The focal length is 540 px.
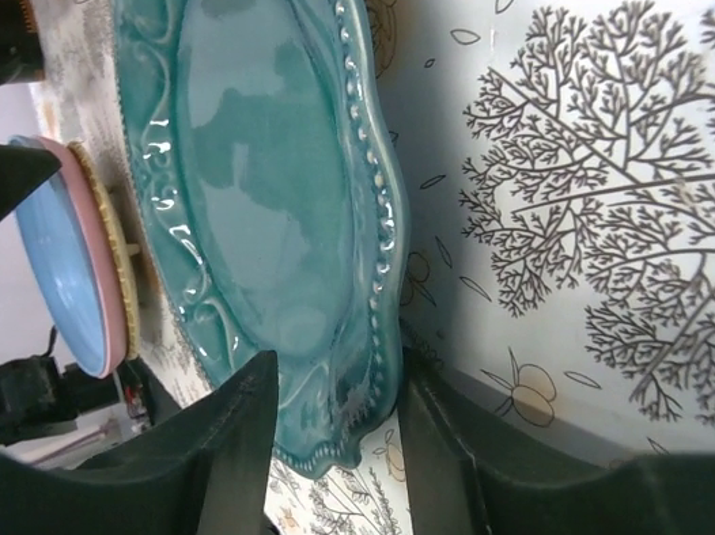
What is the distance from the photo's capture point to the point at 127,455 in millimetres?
74

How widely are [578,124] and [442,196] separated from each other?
1.46 inches

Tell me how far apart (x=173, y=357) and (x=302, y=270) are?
0.263 meters

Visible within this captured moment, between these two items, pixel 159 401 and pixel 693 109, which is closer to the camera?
pixel 693 109

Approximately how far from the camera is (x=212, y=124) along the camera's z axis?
20.7 cm

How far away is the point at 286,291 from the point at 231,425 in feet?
0.338

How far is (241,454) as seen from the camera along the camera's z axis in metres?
0.090

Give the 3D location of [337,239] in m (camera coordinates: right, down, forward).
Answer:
(-0.006, -0.008, 0.154)

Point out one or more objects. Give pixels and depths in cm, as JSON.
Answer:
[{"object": "teal scalloped plate", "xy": [263, 179], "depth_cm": 18.4}]

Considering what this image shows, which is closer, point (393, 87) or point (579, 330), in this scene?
point (579, 330)

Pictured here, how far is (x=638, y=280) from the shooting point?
0.301 feet

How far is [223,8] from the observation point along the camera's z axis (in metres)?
0.171

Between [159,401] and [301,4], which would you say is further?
[159,401]

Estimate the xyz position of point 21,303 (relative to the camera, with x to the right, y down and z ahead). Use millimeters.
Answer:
(-526, 56, 813)

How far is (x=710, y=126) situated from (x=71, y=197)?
368 millimetres

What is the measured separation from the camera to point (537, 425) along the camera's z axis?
0.386ft

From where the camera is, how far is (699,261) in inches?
3.28

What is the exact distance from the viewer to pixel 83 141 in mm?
486
